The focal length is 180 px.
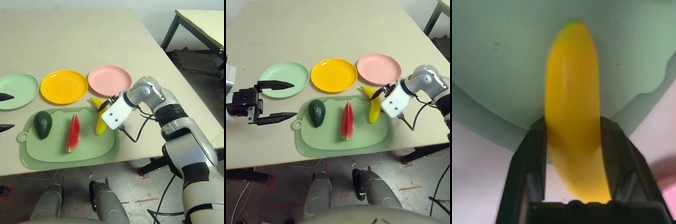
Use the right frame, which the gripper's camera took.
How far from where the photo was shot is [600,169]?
0.126 meters

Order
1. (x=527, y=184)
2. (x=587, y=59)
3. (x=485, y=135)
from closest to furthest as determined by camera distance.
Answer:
(x=527, y=184) < (x=587, y=59) < (x=485, y=135)

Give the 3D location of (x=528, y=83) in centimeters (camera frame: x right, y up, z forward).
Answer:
(-2.5, 2.0, 13.1)

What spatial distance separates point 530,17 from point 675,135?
0.588ft

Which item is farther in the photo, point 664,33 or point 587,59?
point 664,33

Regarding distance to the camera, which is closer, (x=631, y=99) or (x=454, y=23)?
(x=454, y=23)

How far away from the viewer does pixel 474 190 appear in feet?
0.465

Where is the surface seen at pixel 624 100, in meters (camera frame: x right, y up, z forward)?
(0.052, 0.010, 0.159)

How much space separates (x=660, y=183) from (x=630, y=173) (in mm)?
155

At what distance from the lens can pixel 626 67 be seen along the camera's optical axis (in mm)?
151

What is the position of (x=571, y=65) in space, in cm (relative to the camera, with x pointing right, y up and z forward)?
(0.4, 2.7, 10.4)

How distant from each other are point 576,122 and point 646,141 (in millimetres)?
105

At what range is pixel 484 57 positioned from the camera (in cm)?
11.7

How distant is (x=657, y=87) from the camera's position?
167 mm

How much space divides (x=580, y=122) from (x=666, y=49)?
0.108 m

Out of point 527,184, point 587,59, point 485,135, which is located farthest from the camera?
point 485,135

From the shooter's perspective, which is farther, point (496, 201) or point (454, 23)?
point (496, 201)

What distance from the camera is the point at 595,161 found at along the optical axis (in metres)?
0.123

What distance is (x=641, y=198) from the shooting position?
0.075 m

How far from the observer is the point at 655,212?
0.059 m

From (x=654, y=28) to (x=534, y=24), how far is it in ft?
0.316

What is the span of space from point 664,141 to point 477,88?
0.599 ft

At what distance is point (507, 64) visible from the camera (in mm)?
123
